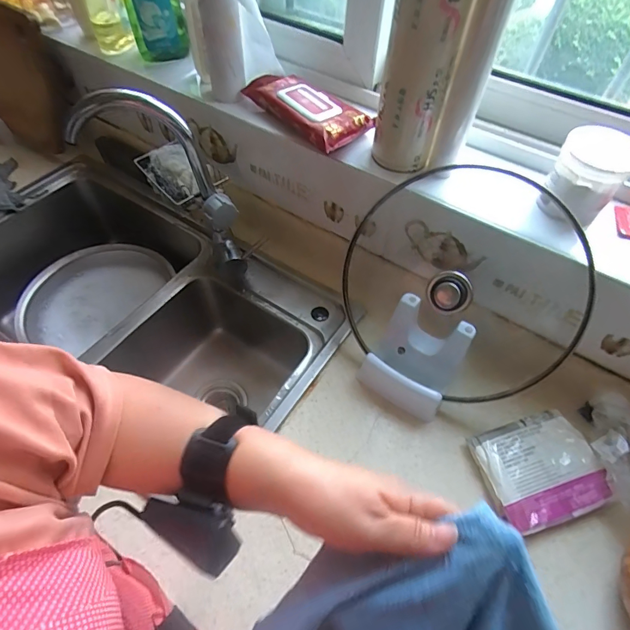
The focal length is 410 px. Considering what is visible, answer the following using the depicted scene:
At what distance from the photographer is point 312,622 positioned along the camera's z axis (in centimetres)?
26.2

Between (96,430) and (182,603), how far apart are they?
0.309m

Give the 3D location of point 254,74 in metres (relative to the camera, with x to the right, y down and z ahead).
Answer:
(-0.101, -0.404, 0.685)

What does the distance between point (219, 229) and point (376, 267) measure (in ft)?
0.918

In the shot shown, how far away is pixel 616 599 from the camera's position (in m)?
0.489

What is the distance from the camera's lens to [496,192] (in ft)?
1.893

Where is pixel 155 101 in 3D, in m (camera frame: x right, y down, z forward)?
(-0.212, -0.283, 0.539)

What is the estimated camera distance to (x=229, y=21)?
62.6 centimetres

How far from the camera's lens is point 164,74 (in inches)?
31.17

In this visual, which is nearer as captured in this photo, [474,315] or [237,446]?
[237,446]

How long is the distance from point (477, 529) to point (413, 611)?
6.4cm

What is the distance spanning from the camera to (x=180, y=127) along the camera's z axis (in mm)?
597

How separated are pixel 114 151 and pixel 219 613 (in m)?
0.911

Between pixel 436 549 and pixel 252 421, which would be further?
pixel 252 421

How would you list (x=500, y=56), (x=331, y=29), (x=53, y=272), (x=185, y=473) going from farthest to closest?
(x=53, y=272)
(x=331, y=29)
(x=500, y=56)
(x=185, y=473)

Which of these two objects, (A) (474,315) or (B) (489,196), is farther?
(A) (474,315)

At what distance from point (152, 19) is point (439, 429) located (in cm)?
86.5

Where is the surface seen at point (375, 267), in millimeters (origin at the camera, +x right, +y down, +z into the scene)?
(106, -84, 714)

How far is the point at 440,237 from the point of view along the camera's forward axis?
597 mm

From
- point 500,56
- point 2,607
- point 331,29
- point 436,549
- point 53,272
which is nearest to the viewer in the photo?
point 2,607

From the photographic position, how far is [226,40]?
0.659 m

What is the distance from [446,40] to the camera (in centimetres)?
45.8

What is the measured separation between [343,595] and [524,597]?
0.394ft
